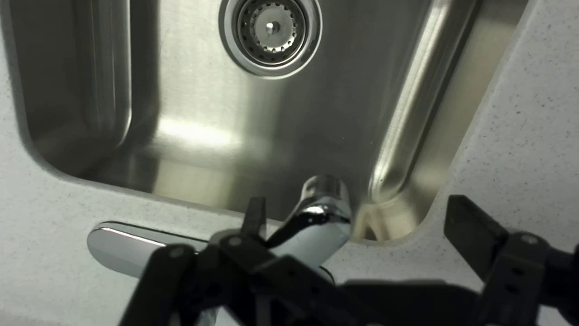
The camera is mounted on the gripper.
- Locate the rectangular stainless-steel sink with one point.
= (203, 91)
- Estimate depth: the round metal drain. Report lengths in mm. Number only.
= 411
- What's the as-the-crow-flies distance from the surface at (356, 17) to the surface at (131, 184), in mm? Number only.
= 310
